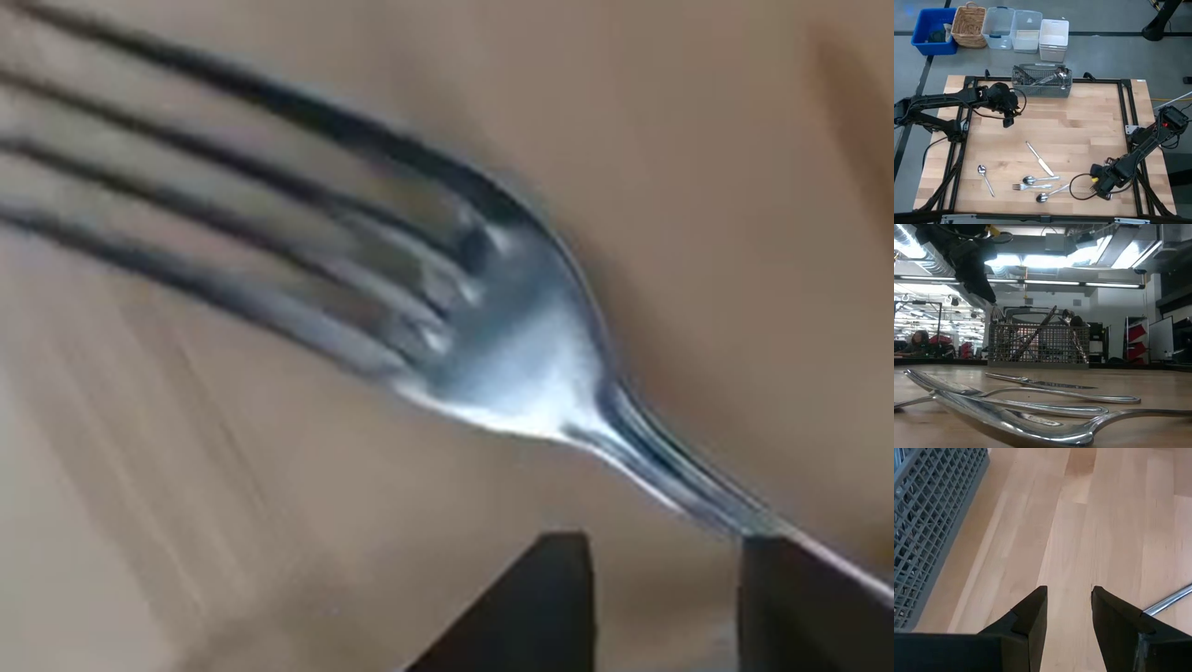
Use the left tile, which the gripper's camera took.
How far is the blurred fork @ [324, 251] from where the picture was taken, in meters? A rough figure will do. 0.14
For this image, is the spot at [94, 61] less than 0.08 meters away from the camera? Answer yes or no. No
